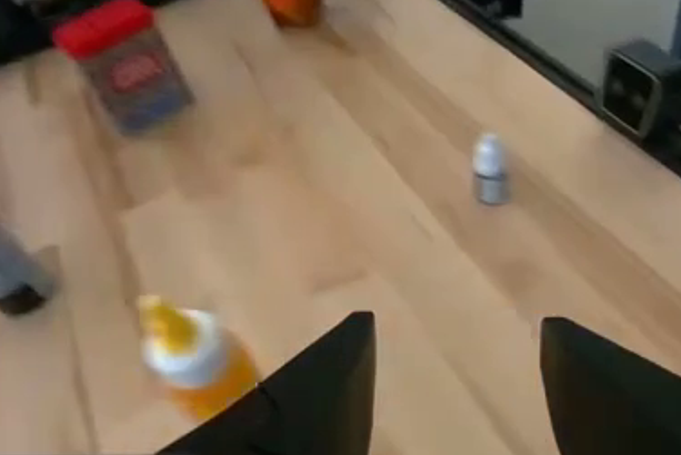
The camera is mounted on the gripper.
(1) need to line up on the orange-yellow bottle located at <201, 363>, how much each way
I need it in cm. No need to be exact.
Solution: left 8, then down 6
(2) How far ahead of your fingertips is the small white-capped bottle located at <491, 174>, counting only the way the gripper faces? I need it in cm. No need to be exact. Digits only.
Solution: 24
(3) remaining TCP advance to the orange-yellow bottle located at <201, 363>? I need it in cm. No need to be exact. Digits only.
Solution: 9
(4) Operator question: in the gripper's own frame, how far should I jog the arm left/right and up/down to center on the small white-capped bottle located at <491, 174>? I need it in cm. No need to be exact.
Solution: right 4, then down 3
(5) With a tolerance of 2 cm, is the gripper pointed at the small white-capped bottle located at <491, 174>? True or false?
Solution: false
